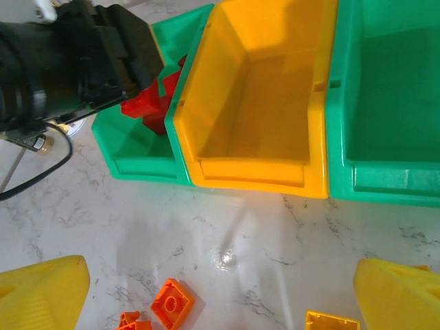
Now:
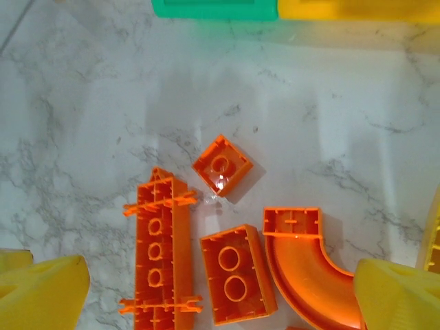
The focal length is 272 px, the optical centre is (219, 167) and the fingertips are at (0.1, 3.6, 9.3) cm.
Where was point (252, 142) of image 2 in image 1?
[194, 278]
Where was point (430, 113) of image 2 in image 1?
[304, 249]
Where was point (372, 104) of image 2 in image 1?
[269, 242]
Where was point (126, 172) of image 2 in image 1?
[104, 312]
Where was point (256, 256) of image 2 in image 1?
out of view
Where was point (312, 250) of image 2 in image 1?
out of view
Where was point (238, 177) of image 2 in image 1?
[185, 313]
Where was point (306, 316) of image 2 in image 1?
out of view
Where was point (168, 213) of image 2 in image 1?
out of view
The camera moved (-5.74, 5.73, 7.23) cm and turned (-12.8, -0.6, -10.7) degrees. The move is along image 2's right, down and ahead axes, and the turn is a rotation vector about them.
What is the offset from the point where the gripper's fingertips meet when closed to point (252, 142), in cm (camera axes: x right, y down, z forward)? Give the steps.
In image 1: (194, 278)
Lens distortion: small
With the camera's turn undone = (194, 278) rotated by (12.8, 0.6, 10.7) degrees = (185, 207)
Disparity in x = 185 - 252 = -67 px
Pixels from centre = 185 - 219 = -34 px
Depth = (focal length * move right - pixels from centre * move ahead) / disparity = (272 * (-5.74) - (-34) * 7.23) / (-67) = (-1561.28 - (-245.82)) / (-67) = -1315.46 / (-67) = 19.6 cm
Right of the camera = (x - centre x) * depth / focal length = (252 - 219) * 19.6 / 272 = 2.4 cm
Down from the camera = (y - centre y) * depth / focal length = (142 - 167) * 19.6 / 272 = -1.8 cm
Offset = (right, down, depth) - fingertips = (2.4, -1.8, 19.6) - (0.1, 3.6, 9.3) = (2.3, -5.4, 10.3) cm
Would the fingertips close on that exact spot? no
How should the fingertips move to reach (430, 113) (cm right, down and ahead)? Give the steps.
In image 1: (304, 249)
Lens distortion: small
With the camera's turn undone = (304, 249) rotated by (12.8, 0.6, 10.7) degrees = (293, 200)
Disparity in x = 293 - 430 = -137 px
Pixels from centre = 293 - 219 = 74 px
Depth = (focal length * move right - pixels from centre * move ahead) / disparity = (272 * (-5.74) - 74 * 7.23) / (-137) = (-1561.28 - 535.02) / (-137) = -2096.3 / (-137) = 15.3 cm
Right of the camera = (x - centre x) * depth / focal length = (430 - 219) * 15.3 / 272 = 11.9 cm
Down from the camera = (y - centre y) * depth / focal length = (113 - 167) * 15.3 / 272 = -3.0 cm
Offset = (right, down, depth) - fingertips = (11.9, -3.0, 15.3) - (0.1, 3.6, 9.3) = (11.8, -6.6, 6.0) cm
Would the fingertips close on that exact spot? no
